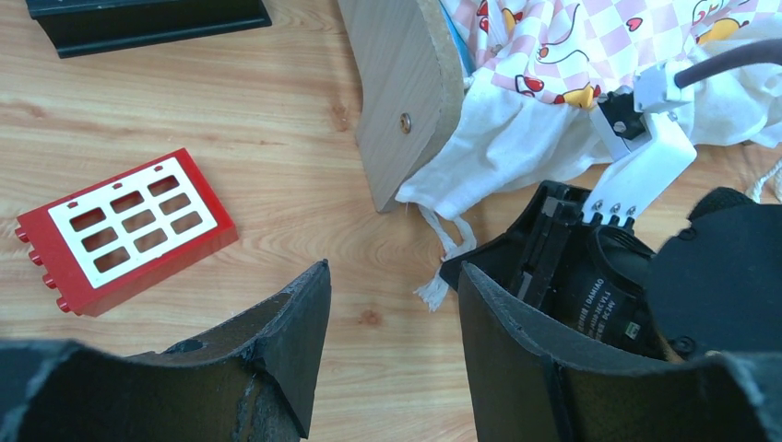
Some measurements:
1. After a quarter turn to the left, which edge would the white grid be closer to, the bottom or top?
Bottom.
2. From the camera's view, if a tape measure were pulled out from the gripper to reach the white grid, which way would it extend, left or right?
Left.
3. Relative to the red block seen at (128, 230), is steering to the left a move away from or toward it?
Toward.
4. Would a gripper nudging the red block seen at (128, 230) straight to the image's closest side edge push it left or right?
Left.
